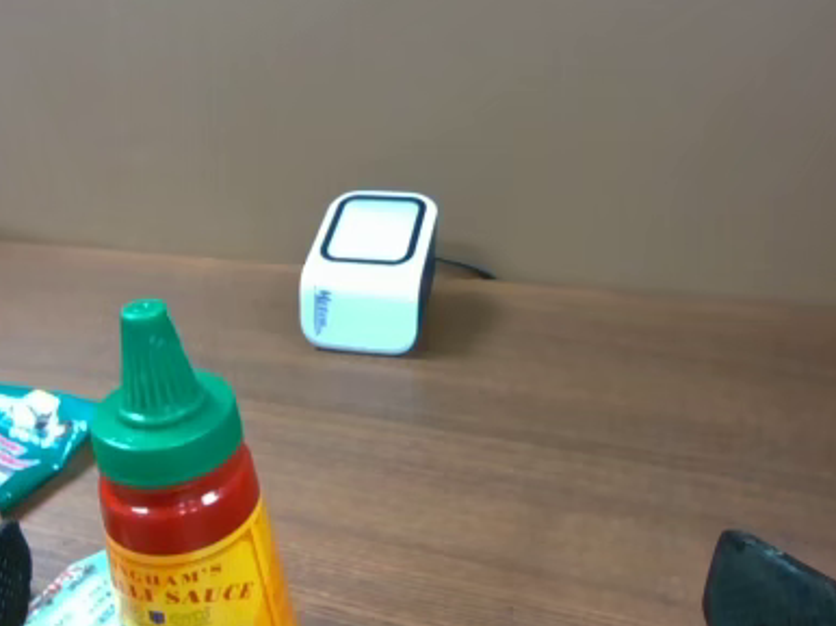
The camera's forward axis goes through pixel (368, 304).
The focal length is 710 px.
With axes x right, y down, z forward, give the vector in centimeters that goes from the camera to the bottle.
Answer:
(-4.9, 6.6, 18.9)
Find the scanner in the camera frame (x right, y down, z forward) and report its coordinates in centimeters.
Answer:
(0.2, -2.6, 51.5)
